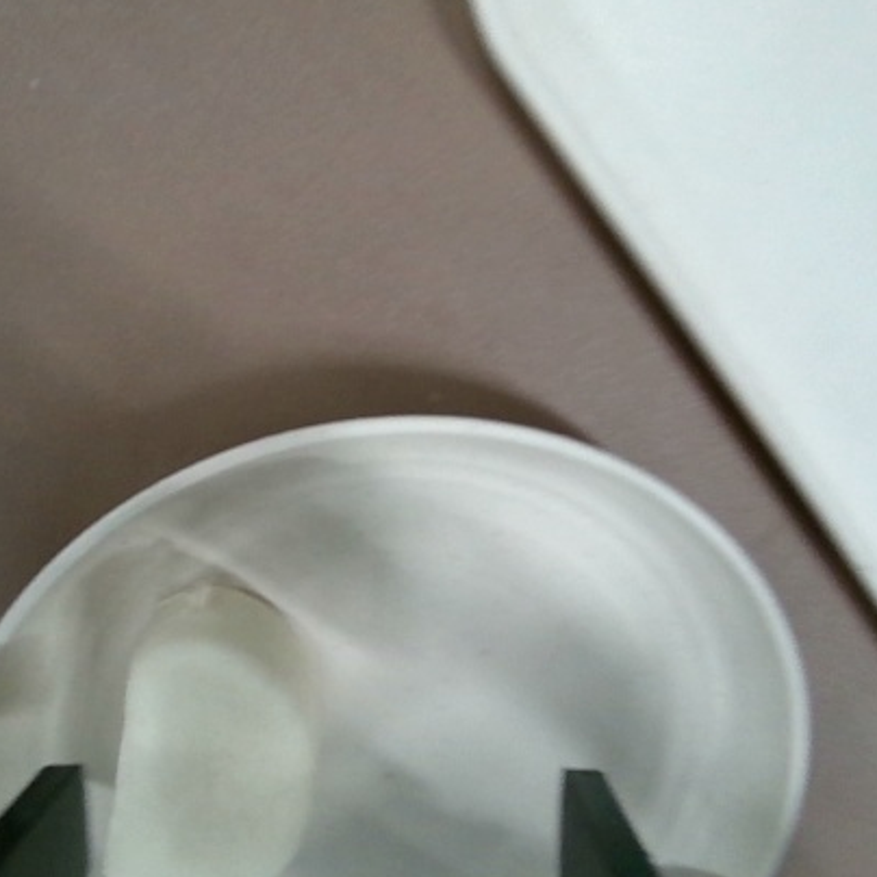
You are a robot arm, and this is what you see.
**Q: lateral offset of the plate @ (x=515, y=608) from the end effector's fingertips. (in cm) No need to be exact.**
Looks like 4cm right.

**Say whether I should move up or down, in my camera's view, to point at the plate @ (x=515, y=608).**
Up, as the camera sees it.

**How far forward of the tool tip is the plate @ (x=515, y=608), along the tool axis, in cm? No need to be exact.**
4cm from the fingertips.

